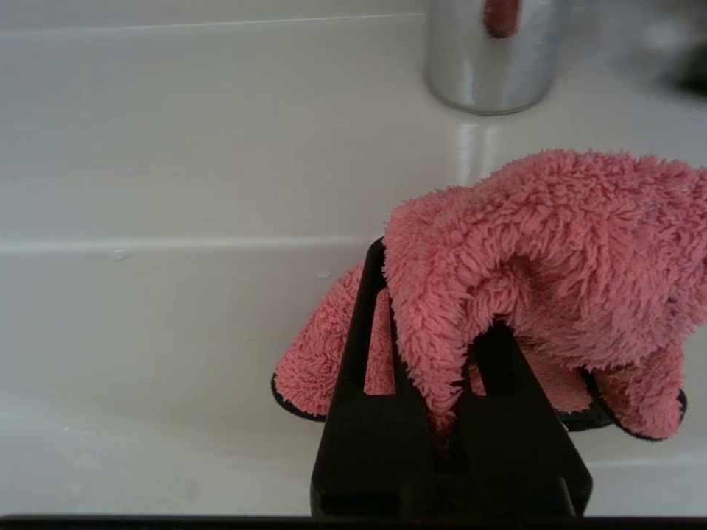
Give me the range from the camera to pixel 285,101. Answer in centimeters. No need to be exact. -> 24
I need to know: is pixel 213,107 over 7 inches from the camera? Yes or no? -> Yes
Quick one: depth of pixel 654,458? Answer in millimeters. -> 189
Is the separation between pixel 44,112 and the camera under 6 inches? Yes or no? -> No
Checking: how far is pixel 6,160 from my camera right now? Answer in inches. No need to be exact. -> 10
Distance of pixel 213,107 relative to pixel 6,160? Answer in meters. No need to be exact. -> 0.11
